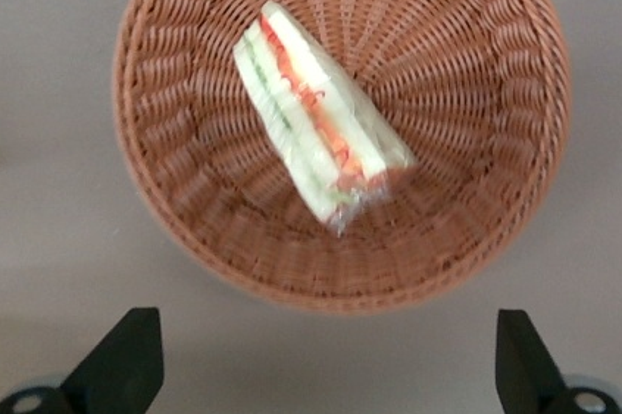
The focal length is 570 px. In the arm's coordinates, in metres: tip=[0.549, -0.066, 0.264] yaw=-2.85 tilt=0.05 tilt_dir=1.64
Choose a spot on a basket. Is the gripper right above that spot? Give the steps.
Basket: pixel (409, 47)
Spot straight below the gripper: (354, 178)
Error right in the image ≈ 0.035 m
Error up in the image ≈ 0.061 m
Image right, in the arm's axes = (cos(yaw), sin(yaw)) = (cos(-2.85), sin(-2.85)) = (-0.958, -0.287)
Image up, in the arm's axes = (-sin(yaw), cos(yaw)) = (0.287, -0.958)
Move = error right * image right + error up * image up = 0.035 * (-0.958, -0.287) + 0.061 * (0.287, -0.958) = (-0.016, -0.068) m
New position = tip + move = (0.549, -0.066) + (-0.016, -0.068) = (0.533, -0.134) m
Distance to move = sqrt((-0.016)^2 + (-0.068)^2) = 0.070 m
Lined up (within 0.02 m)? 0.070 >= 0.02, so no
